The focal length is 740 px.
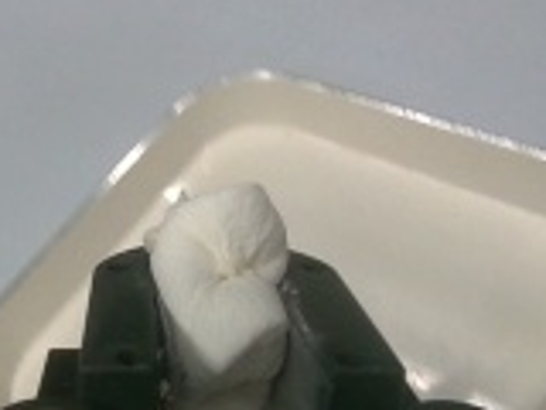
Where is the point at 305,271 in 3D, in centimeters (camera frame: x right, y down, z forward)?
(0.4, 0.9, 10.5)

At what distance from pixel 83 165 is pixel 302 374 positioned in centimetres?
21.4

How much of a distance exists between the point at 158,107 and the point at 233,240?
7.77 inches

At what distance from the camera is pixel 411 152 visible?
0.237 meters

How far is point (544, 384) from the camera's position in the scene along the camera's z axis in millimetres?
190

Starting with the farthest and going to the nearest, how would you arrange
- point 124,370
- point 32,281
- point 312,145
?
point 312,145 > point 32,281 > point 124,370

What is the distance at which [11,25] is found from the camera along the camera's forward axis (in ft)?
1.160

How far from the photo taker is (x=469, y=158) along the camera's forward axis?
226 mm

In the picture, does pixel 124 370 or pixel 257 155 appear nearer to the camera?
pixel 124 370

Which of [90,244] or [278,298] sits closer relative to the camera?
[278,298]

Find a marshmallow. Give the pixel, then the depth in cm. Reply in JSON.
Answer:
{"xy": [223, 288], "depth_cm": 9.5}

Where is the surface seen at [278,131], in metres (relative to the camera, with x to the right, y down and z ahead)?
(0.001, -0.025, 0.264)

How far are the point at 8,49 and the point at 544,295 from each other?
0.255 meters

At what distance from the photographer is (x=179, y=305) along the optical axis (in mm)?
93

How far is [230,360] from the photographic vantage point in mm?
88

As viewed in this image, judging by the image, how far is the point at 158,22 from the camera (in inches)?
12.79

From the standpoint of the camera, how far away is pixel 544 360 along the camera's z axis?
0.195 meters
